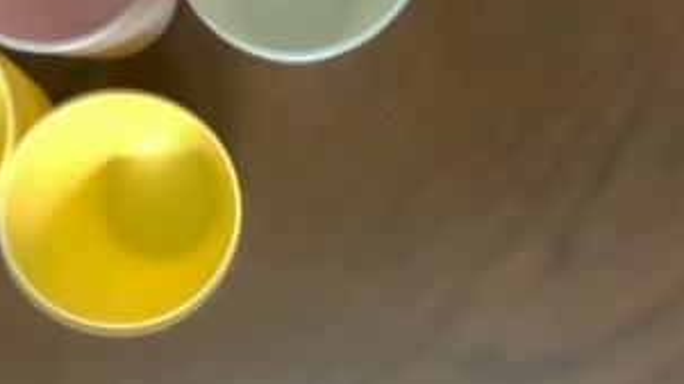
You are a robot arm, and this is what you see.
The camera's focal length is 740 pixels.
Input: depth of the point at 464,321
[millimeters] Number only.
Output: 316
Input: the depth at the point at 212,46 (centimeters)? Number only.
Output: 30.6
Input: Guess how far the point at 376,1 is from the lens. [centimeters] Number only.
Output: 23.9
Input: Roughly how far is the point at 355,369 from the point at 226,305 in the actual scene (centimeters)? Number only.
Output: 6.1
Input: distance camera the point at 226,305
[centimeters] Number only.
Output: 31.0
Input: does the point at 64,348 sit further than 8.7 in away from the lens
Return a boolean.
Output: True
